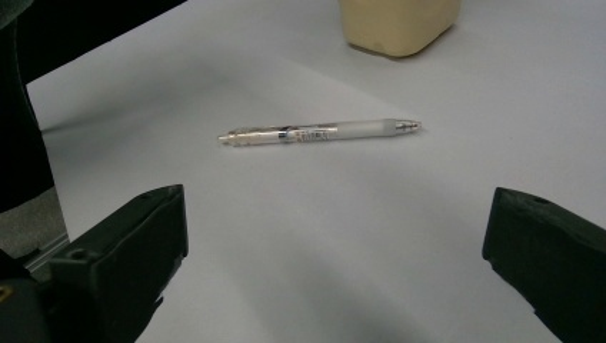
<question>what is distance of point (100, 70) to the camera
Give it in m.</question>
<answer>0.421 metres.</answer>
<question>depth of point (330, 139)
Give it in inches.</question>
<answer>8.5 inches.</answer>
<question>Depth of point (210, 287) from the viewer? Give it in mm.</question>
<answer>171 millimetres.</answer>
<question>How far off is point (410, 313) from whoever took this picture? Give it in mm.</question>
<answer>137 millimetres.</answer>
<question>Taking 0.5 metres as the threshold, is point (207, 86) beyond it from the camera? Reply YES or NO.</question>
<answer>NO.</answer>
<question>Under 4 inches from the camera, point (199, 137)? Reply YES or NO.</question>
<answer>NO.</answer>
